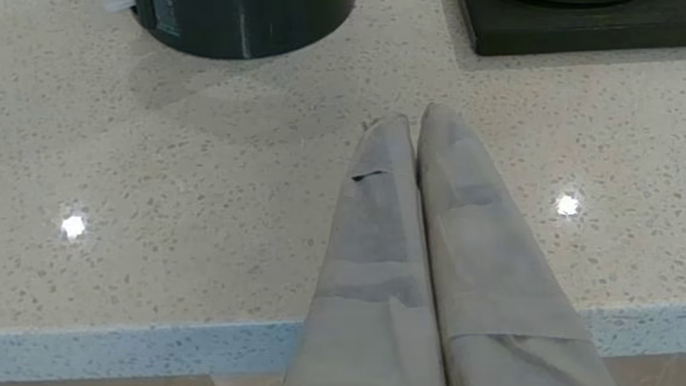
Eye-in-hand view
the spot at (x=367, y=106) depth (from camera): 411 mm.
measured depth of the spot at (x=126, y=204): 363 mm.
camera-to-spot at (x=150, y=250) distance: 342 mm.
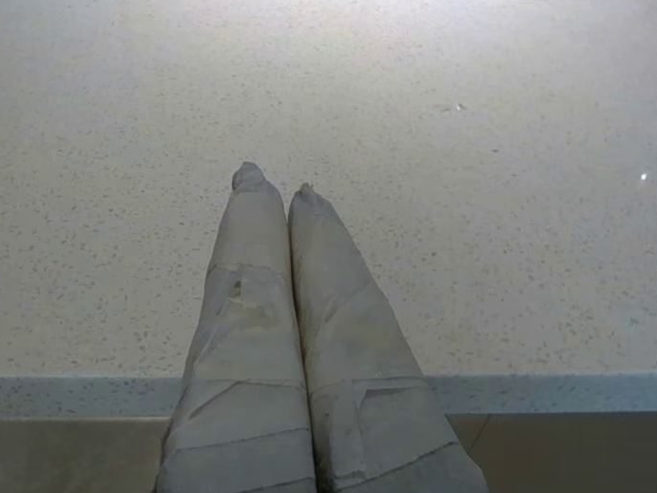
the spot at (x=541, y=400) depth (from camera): 381 mm.
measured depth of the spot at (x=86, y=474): 1147 mm.
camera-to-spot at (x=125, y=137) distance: 480 mm.
